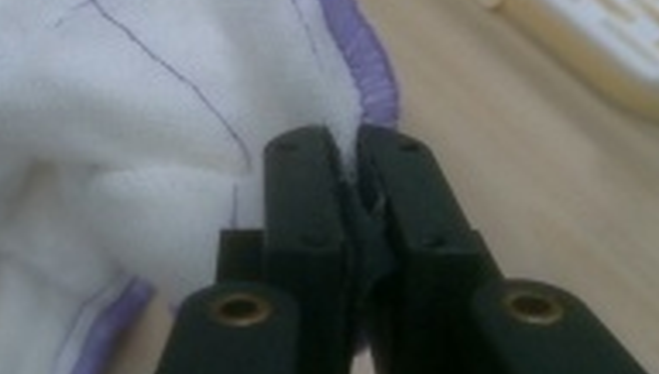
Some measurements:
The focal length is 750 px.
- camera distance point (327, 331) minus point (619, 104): -157 mm
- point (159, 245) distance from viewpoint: 115 mm
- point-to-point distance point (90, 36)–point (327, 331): 72 mm
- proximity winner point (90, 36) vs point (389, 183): Point (389, 183)
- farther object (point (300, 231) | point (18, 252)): Point (18, 252)
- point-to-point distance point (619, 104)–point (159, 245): 170 mm
